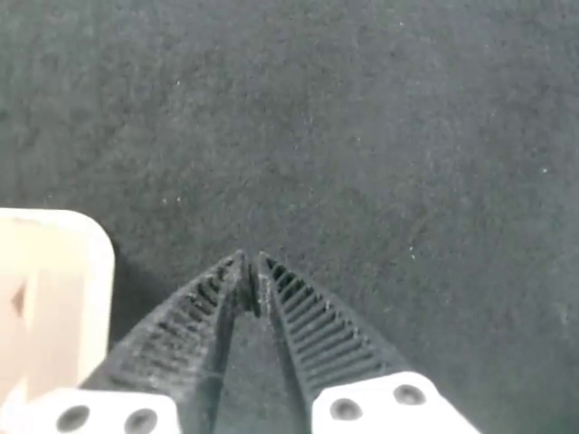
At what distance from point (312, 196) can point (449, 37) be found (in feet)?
0.283

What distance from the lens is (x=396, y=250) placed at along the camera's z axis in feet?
0.507

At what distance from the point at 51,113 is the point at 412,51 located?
0.459 ft

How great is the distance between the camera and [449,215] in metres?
0.157

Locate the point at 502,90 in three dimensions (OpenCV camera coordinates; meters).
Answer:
(0.083, -0.051, 0.165)

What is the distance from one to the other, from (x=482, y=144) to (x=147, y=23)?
13.8cm

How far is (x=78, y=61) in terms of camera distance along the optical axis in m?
0.153

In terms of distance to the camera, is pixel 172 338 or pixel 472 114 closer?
pixel 172 338

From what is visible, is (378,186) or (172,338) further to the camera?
(378,186)

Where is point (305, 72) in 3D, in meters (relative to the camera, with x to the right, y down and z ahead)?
(0.003, -0.057, 0.160)

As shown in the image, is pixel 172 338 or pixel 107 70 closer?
pixel 172 338

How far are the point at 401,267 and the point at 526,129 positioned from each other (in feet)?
0.248

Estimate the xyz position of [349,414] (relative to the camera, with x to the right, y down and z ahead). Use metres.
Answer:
(0.010, 0.037, 0.076)

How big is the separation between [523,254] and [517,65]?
7.7cm

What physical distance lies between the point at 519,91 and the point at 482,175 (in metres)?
0.039

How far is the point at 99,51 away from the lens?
0.154 m

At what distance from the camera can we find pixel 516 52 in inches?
6.58

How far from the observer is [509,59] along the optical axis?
167mm

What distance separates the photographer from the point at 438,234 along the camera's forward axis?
0.156m

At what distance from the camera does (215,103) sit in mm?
155

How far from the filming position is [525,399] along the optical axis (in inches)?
5.97
